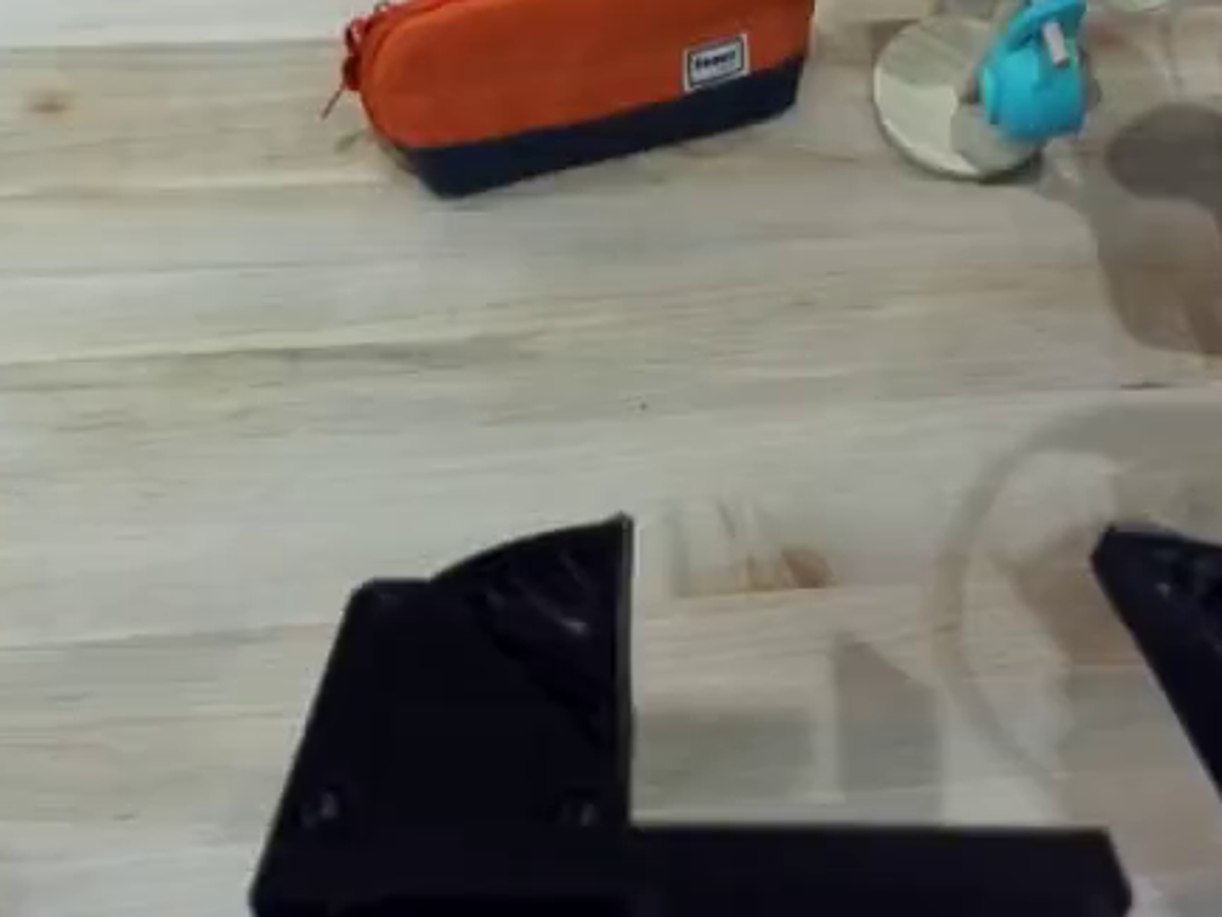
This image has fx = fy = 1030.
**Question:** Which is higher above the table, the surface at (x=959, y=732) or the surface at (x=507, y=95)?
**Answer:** The surface at (x=507, y=95)

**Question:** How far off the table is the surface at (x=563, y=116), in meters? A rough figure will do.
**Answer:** 0.04 m

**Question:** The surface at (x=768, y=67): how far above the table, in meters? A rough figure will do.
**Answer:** 0.03 m

